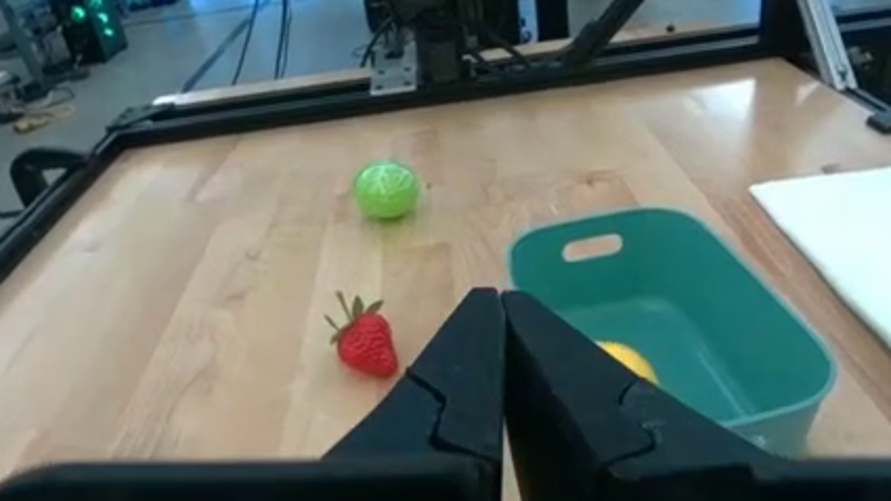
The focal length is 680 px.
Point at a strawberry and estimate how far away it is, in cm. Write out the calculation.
Pixel: (365, 349)
Opposite edges: (353, 299), (370, 373)
Size in the image = sqrt((370 - 353)^2 + (373 - 299)^2) = 76 px
Physical size ≈ 4.2 cm
Distance from the camera = focal length * physical size / size in the image = 680 * 4.2 / 76 = 37.6 cm
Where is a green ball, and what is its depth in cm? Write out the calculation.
Pixel: (384, 181)
Opposite edges: (355, 190), (418, 190)
Size in the image = 418 - 355 = 63 px
Physical size ≈ 4.7 cm
Distance from the camera = focal length * physical size / size in the image = 680 * 4.7 / 63 = 50.7 cm
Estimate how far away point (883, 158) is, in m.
0.51
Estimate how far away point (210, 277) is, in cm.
48.8
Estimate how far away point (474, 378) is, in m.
0.07
